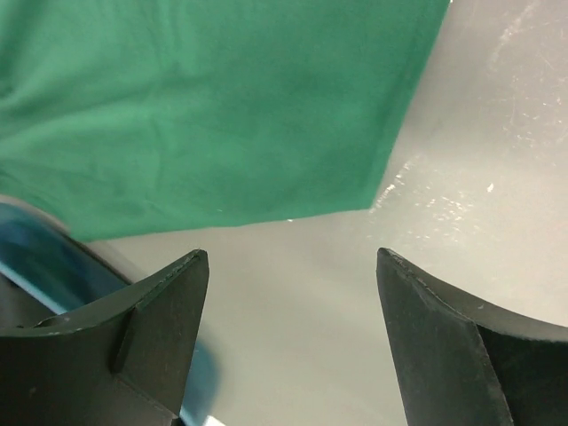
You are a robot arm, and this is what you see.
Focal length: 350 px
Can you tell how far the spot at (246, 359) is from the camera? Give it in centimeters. approx. 33.5 centimeters
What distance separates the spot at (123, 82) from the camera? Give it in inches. approx. 9.1 inches
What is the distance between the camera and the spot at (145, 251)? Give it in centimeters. approx. 31.1 centimeters
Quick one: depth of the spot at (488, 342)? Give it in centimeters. approx. 6.3 centimeters
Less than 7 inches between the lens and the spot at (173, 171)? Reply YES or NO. NO
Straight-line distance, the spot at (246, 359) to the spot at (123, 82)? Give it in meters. approx. 0.261 meters
